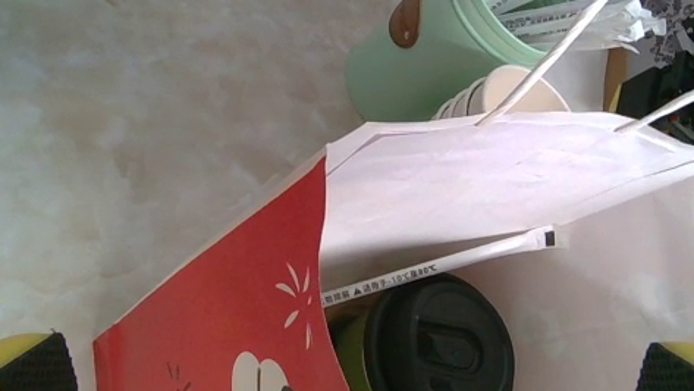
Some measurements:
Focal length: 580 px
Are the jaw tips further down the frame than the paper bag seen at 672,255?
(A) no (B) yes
B
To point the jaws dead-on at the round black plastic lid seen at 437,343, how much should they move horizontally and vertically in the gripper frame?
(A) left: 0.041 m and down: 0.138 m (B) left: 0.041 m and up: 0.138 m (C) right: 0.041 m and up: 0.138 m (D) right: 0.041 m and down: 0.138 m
D
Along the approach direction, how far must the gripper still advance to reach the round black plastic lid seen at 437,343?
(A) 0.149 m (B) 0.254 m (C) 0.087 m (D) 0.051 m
A
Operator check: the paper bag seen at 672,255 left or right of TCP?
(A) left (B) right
B
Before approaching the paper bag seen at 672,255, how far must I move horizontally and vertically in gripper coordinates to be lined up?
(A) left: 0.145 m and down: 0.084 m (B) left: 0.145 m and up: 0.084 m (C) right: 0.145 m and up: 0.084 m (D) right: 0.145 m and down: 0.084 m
D
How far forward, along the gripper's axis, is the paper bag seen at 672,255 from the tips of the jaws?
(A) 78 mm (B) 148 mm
B
